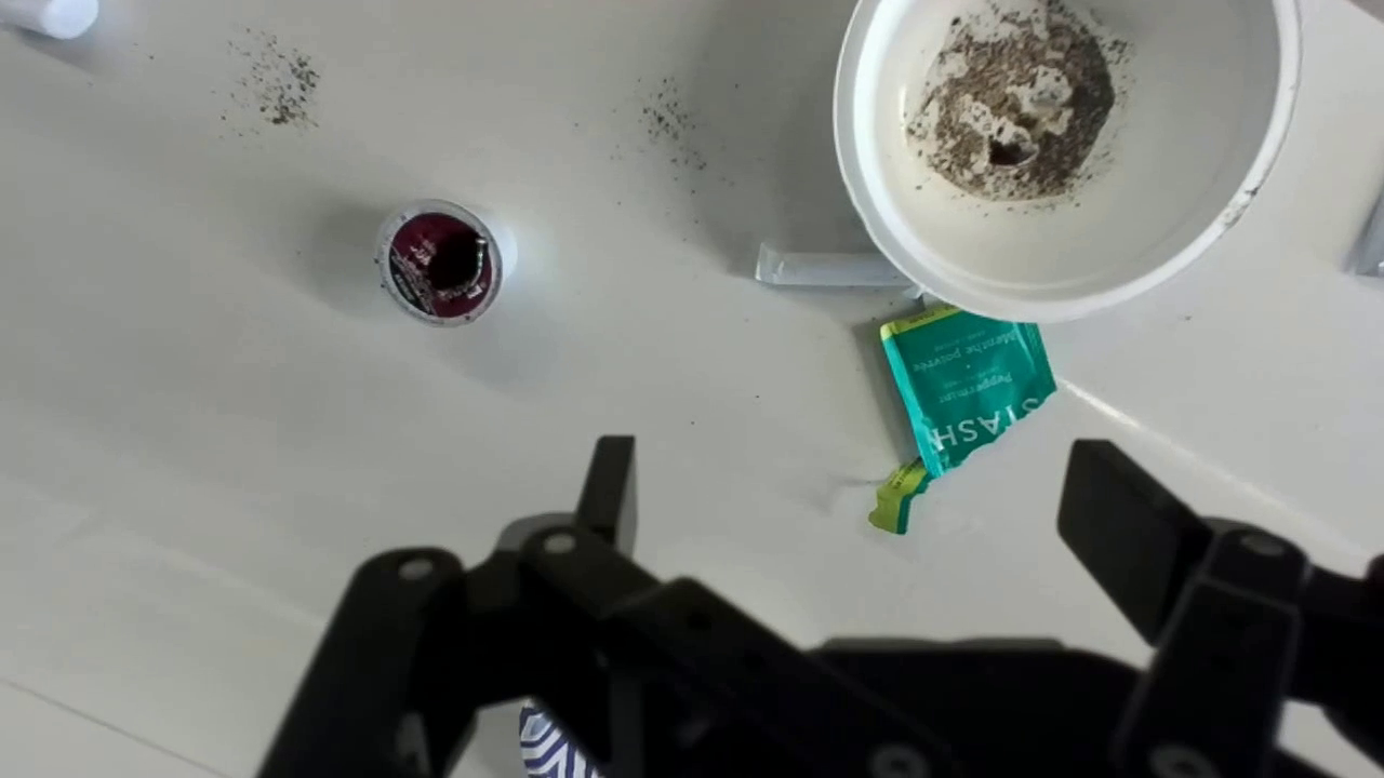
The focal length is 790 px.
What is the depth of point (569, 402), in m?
0.370
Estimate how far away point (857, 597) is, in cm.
39.2
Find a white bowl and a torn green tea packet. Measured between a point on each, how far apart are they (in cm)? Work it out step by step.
White bowl: at (1189, 142), depth ≈ 29.7 cm
Torn green tea packet: at (968, 379), depth ≈ 34.9 cm
Difference in the image plane ≈ 11.0 cm
Depth difference = 34.9 - 29.7 = 5.2 cm
Distance = sqrt(difference in the image plane^2 + depth difference^2) = sqrt(11.0^2 + 5.2^2) = 12.2 cm
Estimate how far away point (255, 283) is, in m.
0.359
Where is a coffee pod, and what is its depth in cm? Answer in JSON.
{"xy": [440, 265], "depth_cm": 31.0}
